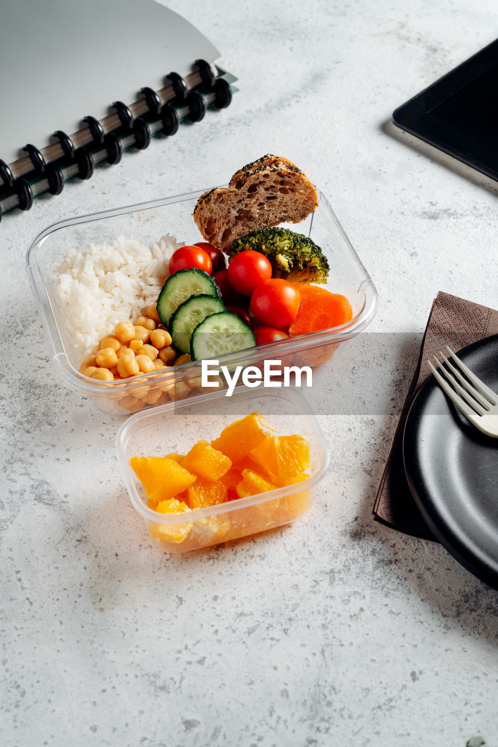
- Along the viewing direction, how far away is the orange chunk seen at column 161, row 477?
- 53.9 centimeters
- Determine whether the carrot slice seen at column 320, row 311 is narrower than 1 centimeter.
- No
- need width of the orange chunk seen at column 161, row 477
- 3.3 centimeters
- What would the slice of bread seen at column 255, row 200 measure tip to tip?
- 7.8 centimeters
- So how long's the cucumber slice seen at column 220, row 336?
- 3.6 centimeters
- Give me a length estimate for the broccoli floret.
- 6.1 centimeters
